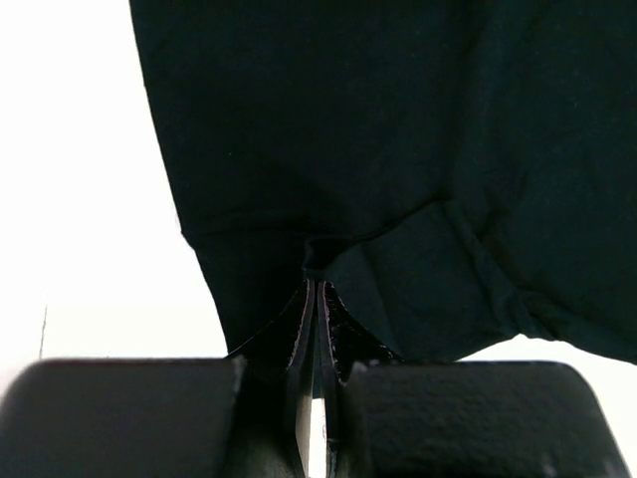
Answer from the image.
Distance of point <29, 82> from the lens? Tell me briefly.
20.8 cm from the camera.
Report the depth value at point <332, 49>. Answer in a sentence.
It's about 20.5 cm away.
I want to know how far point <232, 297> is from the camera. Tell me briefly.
Approximately 23.3 cm.
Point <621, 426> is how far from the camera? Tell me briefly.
Looks like 25.1 cm.
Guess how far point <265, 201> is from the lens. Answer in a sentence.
It's about 22.4 cm away.
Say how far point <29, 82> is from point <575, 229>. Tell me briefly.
Around 31.5 cm, point to point.
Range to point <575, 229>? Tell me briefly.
Depth: 22.4 cm.
